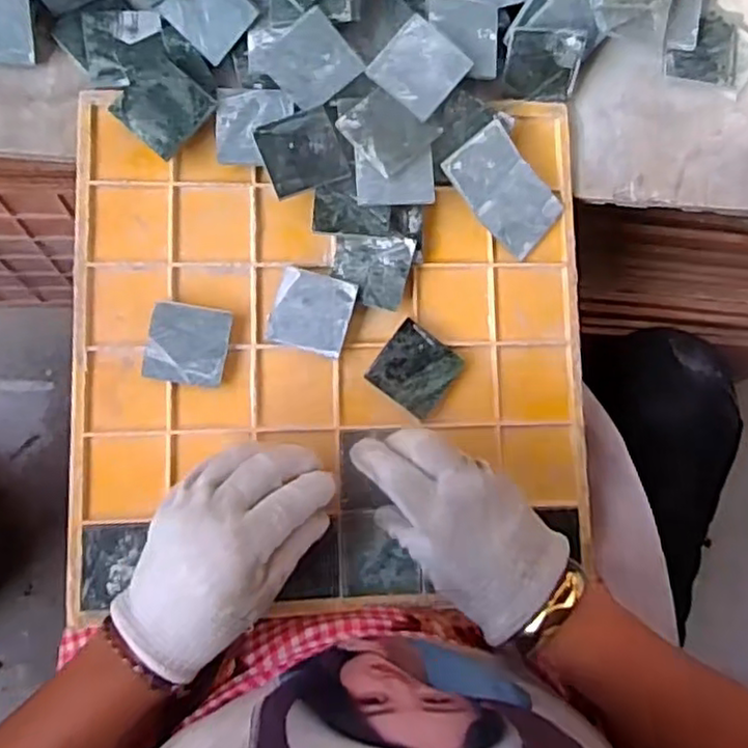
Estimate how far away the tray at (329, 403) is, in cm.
43.8
